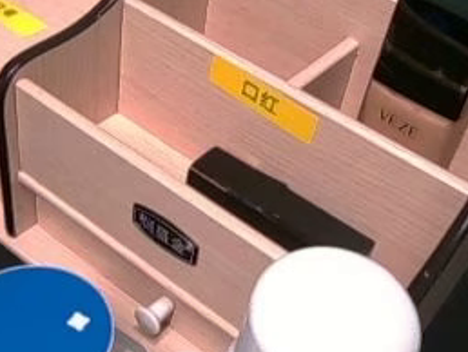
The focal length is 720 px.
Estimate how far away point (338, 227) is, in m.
0.272
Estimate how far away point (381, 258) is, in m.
0.273
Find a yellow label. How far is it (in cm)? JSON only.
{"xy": [283, 111], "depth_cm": 26.7}
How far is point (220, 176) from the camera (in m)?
0.282
